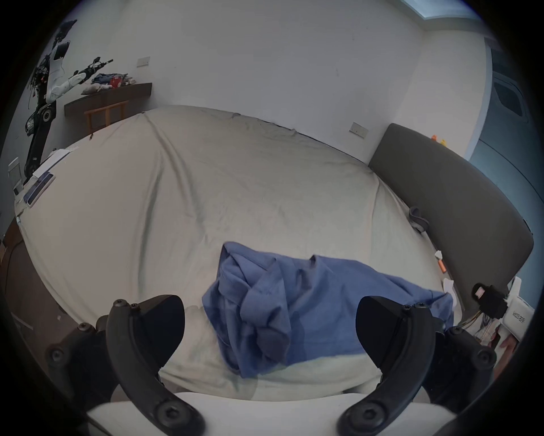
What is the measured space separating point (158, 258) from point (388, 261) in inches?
20.92

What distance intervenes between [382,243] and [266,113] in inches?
50.17

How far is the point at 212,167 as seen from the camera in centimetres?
42.8

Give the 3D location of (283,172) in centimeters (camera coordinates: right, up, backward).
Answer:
(4.0, 16.1, -54.3)

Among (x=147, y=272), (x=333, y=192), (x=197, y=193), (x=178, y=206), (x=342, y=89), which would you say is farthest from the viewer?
(x=342, y=89)

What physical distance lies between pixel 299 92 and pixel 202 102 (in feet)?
2.739

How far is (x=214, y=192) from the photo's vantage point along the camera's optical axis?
353 mm

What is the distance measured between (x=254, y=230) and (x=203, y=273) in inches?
5.02

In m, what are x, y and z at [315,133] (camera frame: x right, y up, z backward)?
(0.375, 0.744, -1.255)

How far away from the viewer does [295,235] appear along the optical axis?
1.094 feet

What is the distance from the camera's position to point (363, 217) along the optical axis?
19.44 inches

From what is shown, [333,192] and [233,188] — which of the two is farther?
[333,192]

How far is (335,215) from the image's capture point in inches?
17.57

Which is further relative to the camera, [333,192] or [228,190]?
[333,192]

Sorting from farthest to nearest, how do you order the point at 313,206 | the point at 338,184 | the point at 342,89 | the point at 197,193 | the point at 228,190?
the point at 342,89 → the point at 338,184 → the point at 313,206 → the point at 228,190 → the point at 197,193

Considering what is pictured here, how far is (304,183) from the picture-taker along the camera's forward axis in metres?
0.528

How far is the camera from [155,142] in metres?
0.457

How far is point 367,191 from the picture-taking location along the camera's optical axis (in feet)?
2.346

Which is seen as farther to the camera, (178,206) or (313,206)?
(313,206)

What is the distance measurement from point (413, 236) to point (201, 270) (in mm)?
819

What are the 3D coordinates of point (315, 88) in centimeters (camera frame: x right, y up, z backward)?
(34.9, 105.3, -99.4)

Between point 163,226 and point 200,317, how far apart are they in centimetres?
17.1

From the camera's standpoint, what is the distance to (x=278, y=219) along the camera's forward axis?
355 mm
